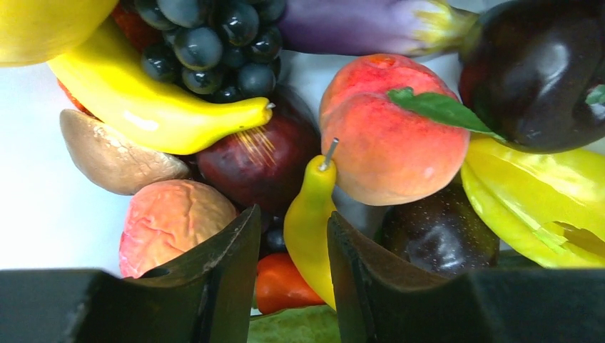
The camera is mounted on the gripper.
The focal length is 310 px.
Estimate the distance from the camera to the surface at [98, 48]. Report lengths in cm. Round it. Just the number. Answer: 13
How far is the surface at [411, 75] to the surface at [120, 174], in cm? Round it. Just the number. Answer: 15
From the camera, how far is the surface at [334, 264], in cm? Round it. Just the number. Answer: 11
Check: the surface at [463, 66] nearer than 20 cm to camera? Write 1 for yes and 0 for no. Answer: 1
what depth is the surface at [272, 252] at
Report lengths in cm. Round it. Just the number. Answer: 20
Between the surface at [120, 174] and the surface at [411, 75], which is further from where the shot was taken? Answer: surface at [120, 174]
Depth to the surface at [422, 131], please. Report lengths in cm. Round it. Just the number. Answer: 12
